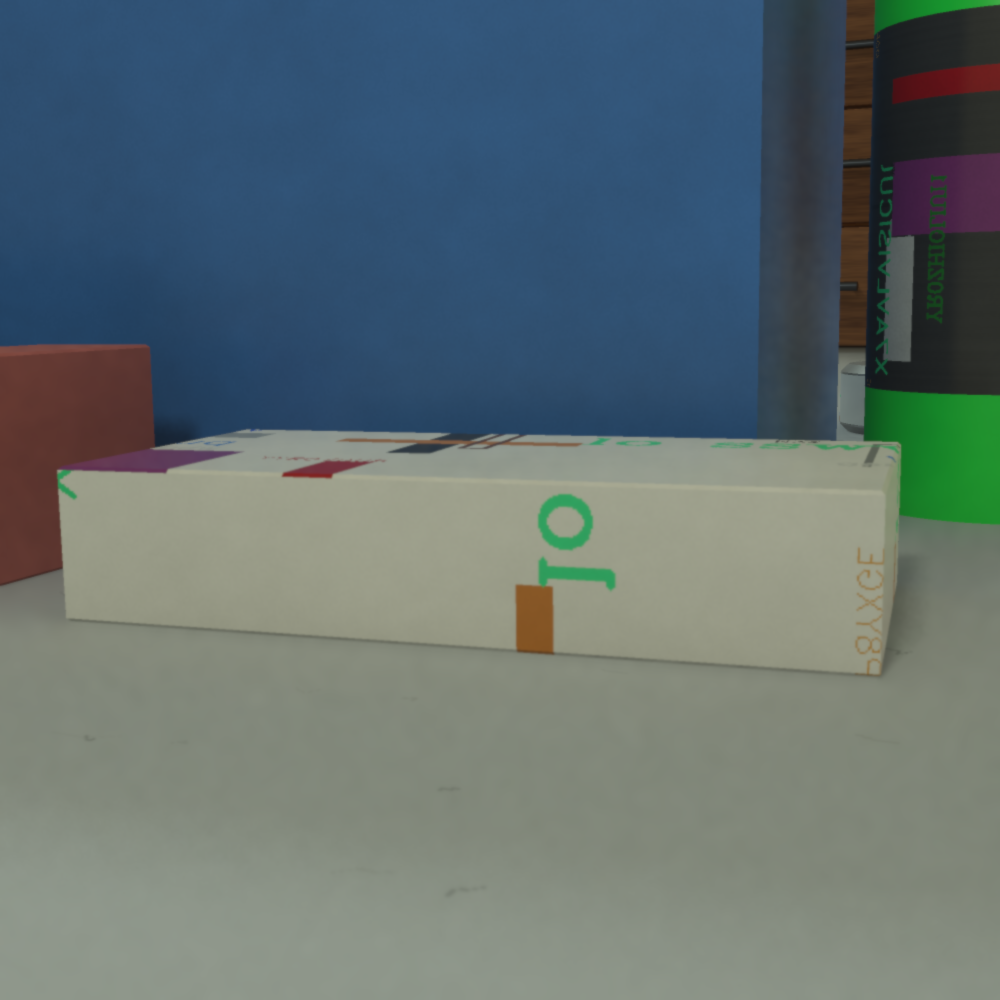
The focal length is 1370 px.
What's the depth to the surface at (633,629), in centimeters? Tell me briefly.
=> Roughly 27.0 centimetres from the viewpoint.
Less than 100 centimetres from the camera: is that where the surface at (404,397) is? Return a boolean.
=> True
What is the distance between the camera and the box at (499,543), in centimeters? Tell me briefly.
=> I'd estimate 27.6 centimetres.
Which is closest to the camera between the surface at (948,362) and the surface at (865,234)? Tell me briefly.
=> The surface at (948,362) is nearer the lens.
